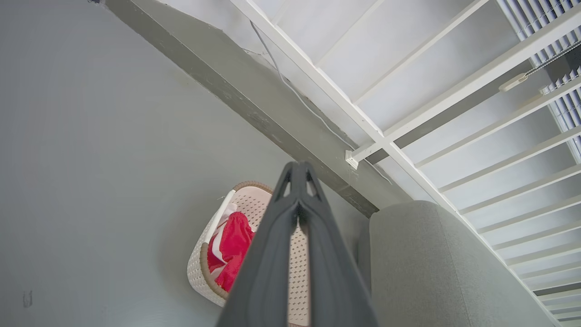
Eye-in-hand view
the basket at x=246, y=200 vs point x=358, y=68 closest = basket at x=246, y=200
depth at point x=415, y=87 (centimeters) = 97.0
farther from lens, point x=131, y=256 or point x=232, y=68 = point x=232, y=68
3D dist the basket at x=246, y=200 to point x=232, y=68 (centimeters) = 48.8
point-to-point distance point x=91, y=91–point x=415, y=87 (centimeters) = 113.1
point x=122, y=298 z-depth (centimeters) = 35.8
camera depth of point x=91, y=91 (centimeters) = 49.7
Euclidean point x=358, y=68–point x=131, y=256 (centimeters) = 87.6
